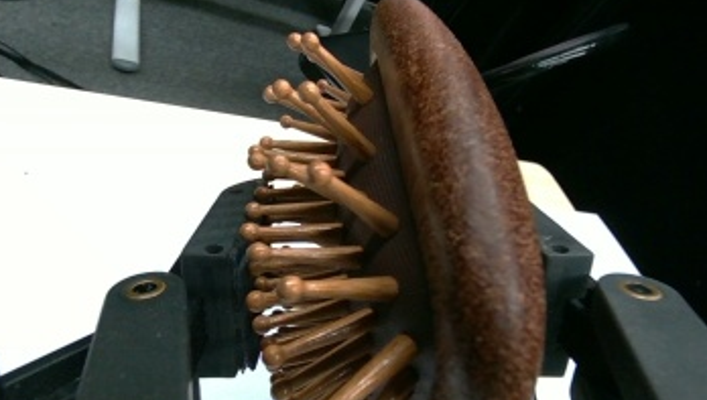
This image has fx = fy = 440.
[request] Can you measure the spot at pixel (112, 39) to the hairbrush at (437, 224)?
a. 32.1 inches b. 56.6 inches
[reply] b
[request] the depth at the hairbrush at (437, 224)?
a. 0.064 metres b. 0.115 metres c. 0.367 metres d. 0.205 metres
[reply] a
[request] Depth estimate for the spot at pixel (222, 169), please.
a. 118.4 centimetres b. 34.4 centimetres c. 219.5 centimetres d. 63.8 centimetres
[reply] b
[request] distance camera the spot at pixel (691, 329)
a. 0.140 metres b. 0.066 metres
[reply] b
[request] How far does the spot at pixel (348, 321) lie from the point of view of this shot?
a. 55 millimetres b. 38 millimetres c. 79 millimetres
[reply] c
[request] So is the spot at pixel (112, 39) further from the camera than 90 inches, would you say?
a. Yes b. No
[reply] b
